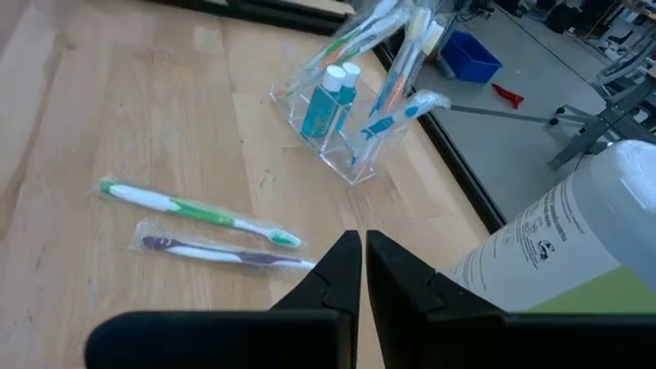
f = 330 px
**Question:** Estimate the small blue bottle @ [322, 108]'s real width, not how big it looks in the image.
**Answer:** The small blue bottle @ [322, 108] measures 1.3 inches across.

